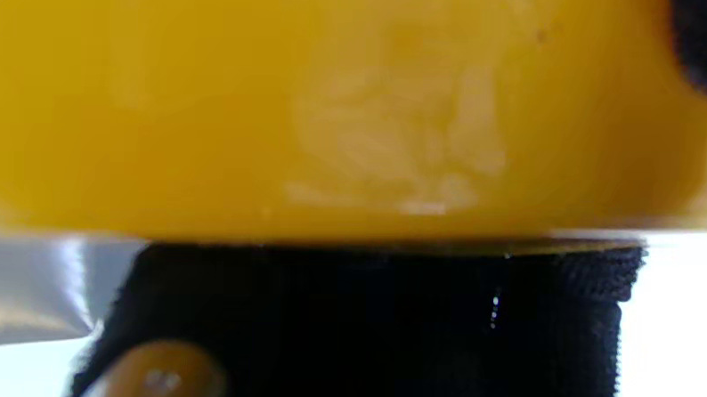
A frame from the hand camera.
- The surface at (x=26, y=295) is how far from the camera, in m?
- That's 0.457m.
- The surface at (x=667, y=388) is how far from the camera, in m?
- That's 0.642m.
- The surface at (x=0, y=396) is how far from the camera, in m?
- That's 0.438m.
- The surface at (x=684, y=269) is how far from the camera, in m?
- That's 0.692m.
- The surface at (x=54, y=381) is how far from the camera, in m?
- That's 0.451m.
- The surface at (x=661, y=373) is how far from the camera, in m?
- That's 0.644m.
